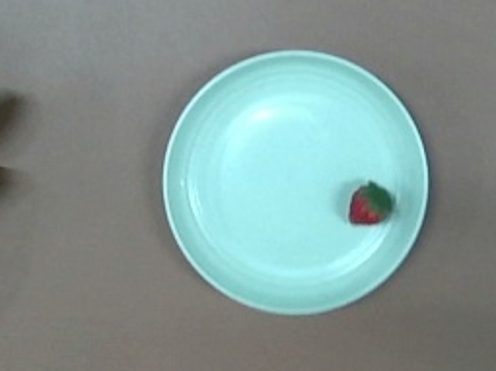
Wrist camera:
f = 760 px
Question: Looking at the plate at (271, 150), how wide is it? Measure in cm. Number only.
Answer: 19.8

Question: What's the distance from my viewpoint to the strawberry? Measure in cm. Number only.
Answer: 56.2

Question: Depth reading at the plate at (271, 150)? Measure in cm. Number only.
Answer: 57.8

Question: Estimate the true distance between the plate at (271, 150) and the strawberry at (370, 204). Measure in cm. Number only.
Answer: 8.6

